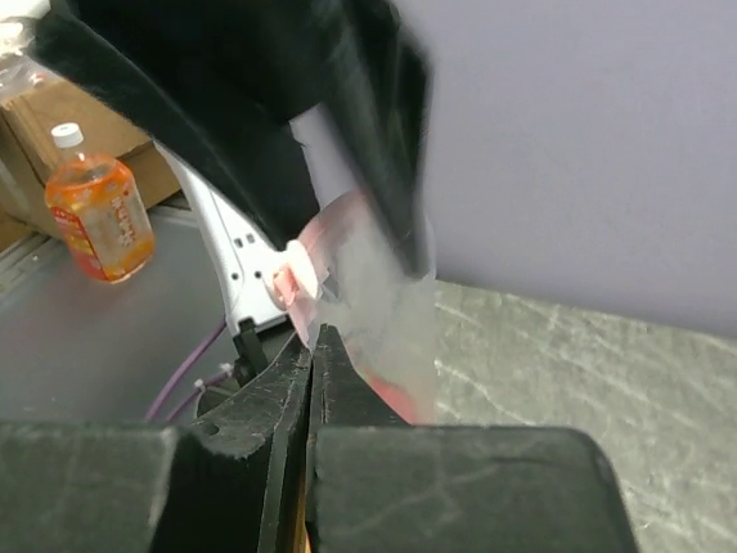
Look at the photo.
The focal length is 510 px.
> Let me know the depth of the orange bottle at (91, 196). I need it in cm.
~61 centimeters
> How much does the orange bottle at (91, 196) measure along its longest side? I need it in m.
~0.21 meters
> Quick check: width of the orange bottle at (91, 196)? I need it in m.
~0.11 meters
